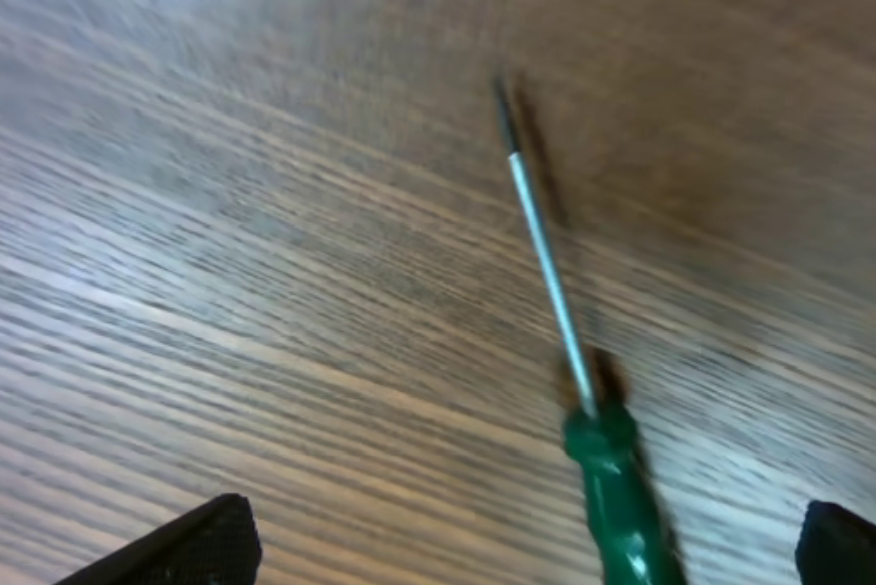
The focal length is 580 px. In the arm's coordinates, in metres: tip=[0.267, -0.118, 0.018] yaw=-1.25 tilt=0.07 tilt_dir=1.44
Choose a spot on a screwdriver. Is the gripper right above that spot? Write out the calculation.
Screwdriver: pixel (643, 575)
Spot straight below the gripper: (536, 418)
Offset right in the image ≈ 0.024 m
Offset up in the image ≈ -0.029 m
Image right, in the arm's axes = (cos(yaw), sin(yaw)) = (cos(-1.25), sin(-1.25)) = (0.315, -0.949)
Image up, in the arm's axes = (-sin(yaw), cos(yaw)) = (0.949, 0.315)
Move = offset right × image right + offset up × image up = 0.024 × (0.315, -0.949) + (-0.029) × (0.949, 0.315) = (-0.020, -0.032) m
New position = tip + move = (0.267, -0.118) + (-0.020, -0.032) = (0.247, -0.150) m
Distance to move = √((-0.020)² + (-0.032)²) = 0.038 m
Lined up (within 0.02 m)? 0.038 ≥ 0.02, so no
